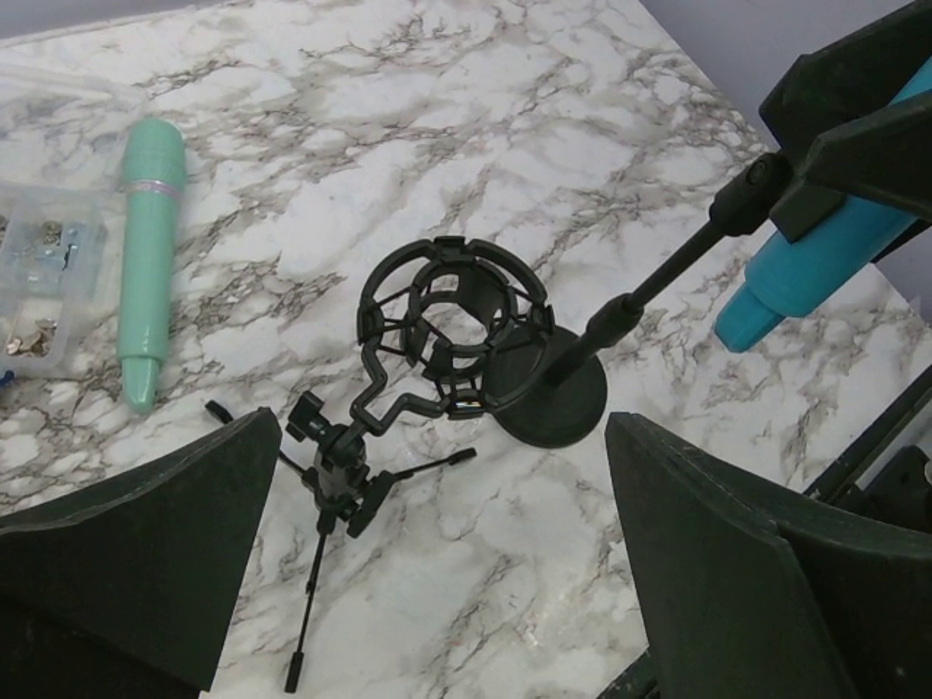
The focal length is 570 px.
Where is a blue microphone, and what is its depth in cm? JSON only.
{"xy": [791, 277], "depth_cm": 21.2}
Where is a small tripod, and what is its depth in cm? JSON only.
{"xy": [341, 447], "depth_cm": 23.3}
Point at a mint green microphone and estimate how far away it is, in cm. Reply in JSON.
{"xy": [153, 159], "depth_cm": 43.4}
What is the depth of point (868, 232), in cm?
19.1
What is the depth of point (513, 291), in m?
0.271
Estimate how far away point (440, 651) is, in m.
0.391
